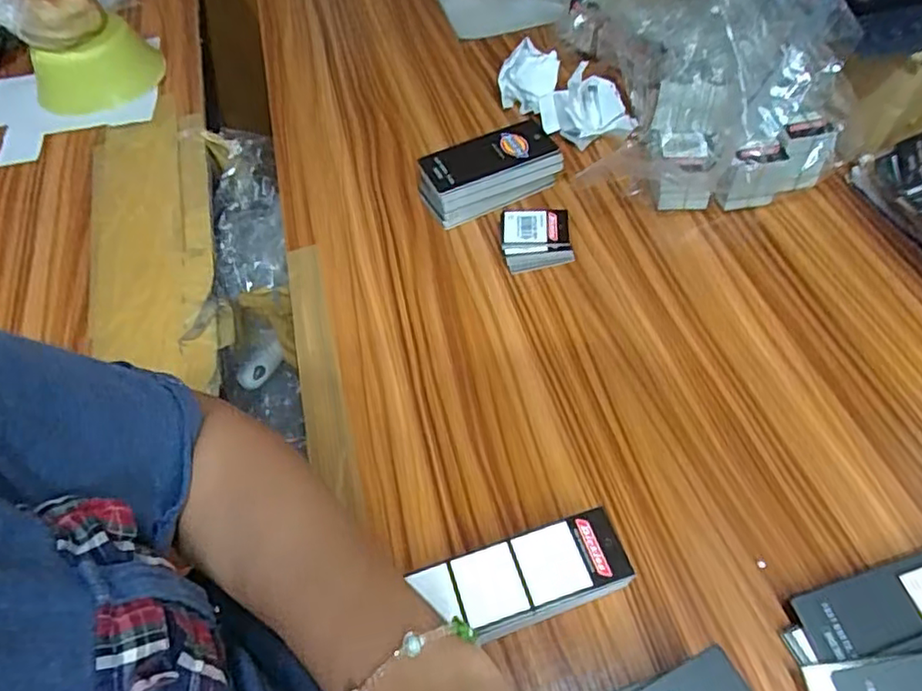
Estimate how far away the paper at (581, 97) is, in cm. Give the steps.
Edges: (504, 60), (629, 134)
Physical span ≈ 13.1 cm
Span in the image = √((629 - 504)² + (134 - 60)²) = 145 px
Focal length ≈ 610 px
Distance from the camera = focal length × physical span / span in the image = 610 × 13.1 / 145 = 55.1 cm
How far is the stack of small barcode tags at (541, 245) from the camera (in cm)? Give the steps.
Edges: (500, 241), (571, 241)
Physical span ≈ 5.5 cm
Span in the image = 571 - 500 = 71 px
Distance from the camera = focal length × physical span / span in the image = 610 × 5.5 / 71 = 47.3 cm
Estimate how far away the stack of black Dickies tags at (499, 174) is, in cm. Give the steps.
Edges: (422, 199), (557, 144)
Physical span ≈ 12.1 cm
Span in the image = √((557 - 422)² + (199 - 144)²) = 146 px
Distance from the camera = focal length × physical span / span in the image = 610 × 12.1 / 146 = 50.6 cm
